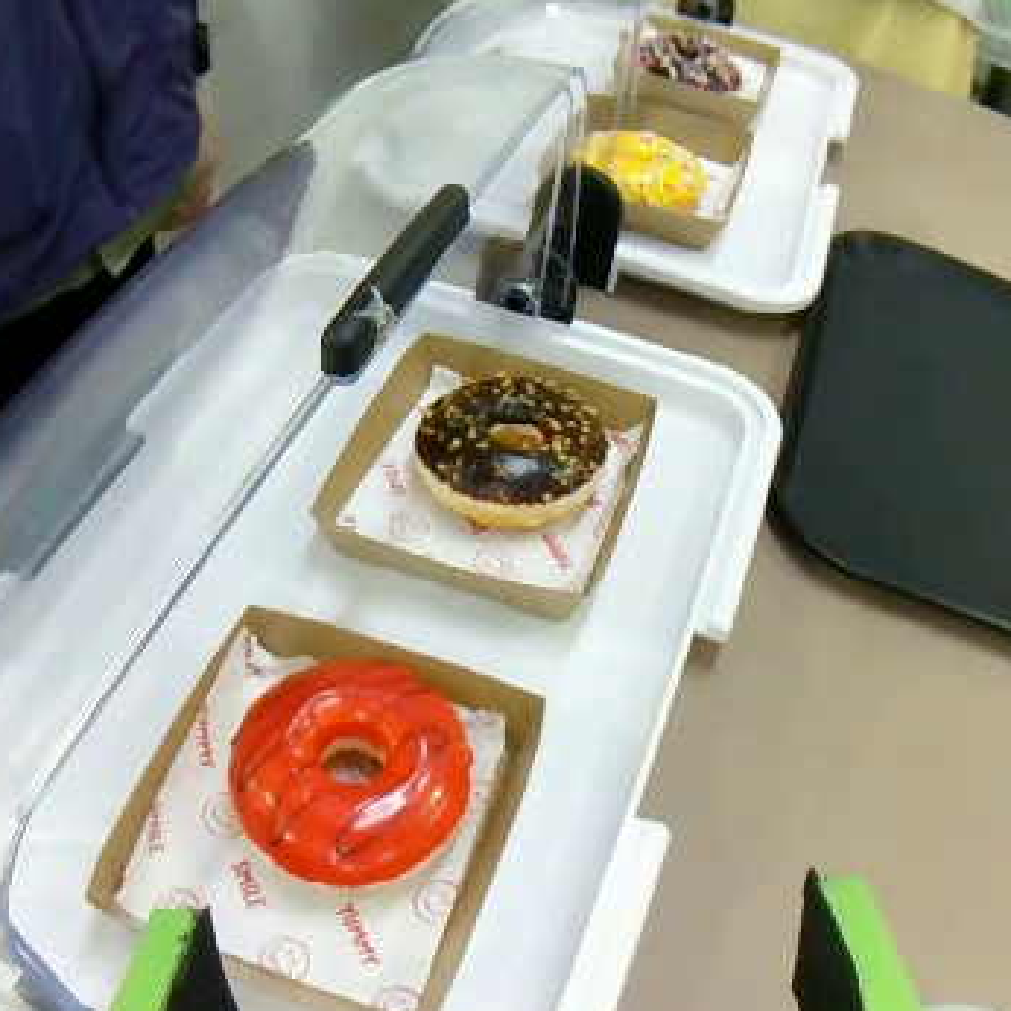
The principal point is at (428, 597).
Write the position of the red donut relative to the camera as x, y, z, in millimeters, using the axes x right, y up, z backward.
[-28, -82, -367]
